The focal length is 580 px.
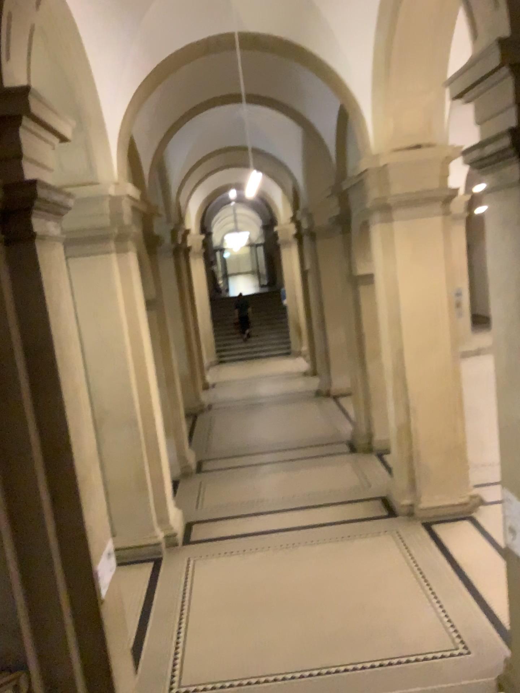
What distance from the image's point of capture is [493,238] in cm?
385

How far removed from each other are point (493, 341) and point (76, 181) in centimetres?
311

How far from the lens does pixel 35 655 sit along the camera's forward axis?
140 inches

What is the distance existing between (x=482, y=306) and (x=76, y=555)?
3.22 meters

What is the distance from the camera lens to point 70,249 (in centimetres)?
393

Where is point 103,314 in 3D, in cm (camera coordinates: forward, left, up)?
(442, 120, 23)

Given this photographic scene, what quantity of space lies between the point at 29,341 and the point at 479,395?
10.6ft

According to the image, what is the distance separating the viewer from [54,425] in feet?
11.7

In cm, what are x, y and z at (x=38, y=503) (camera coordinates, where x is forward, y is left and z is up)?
(344, 132, -94)

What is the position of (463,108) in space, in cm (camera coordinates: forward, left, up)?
(389, -135, 158)

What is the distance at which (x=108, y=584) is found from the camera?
3.91 m

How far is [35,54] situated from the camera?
359 cm

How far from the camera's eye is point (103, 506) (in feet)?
13.2

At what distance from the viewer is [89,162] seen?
439cm

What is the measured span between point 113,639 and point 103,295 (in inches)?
95.8

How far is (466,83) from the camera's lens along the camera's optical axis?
12.5 ft
